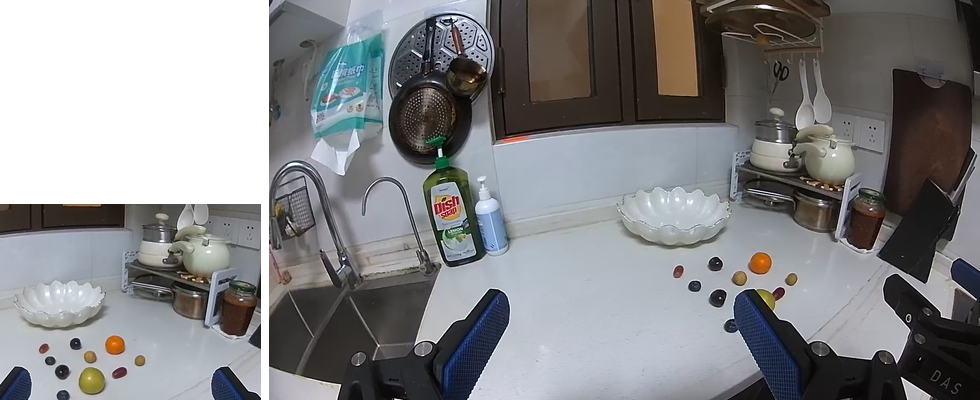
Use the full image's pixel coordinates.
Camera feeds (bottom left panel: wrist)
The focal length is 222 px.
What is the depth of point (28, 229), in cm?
73.7
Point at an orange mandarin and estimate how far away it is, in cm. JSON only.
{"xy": [115, 345], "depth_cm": 48.8}
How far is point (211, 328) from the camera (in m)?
0.624
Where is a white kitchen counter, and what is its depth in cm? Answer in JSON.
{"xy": [171, 353], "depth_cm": 50.2}
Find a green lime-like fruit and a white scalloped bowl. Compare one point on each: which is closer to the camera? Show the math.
Green lime-like fruit: at (92, 380), depth ~ 36.0 cm
White scalloped bowl: at (60, 303), depth ~ 74.5 cm
Comparison: 36.0 < 74.5
Answer: green lime-like fruit
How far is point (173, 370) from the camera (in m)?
0.444
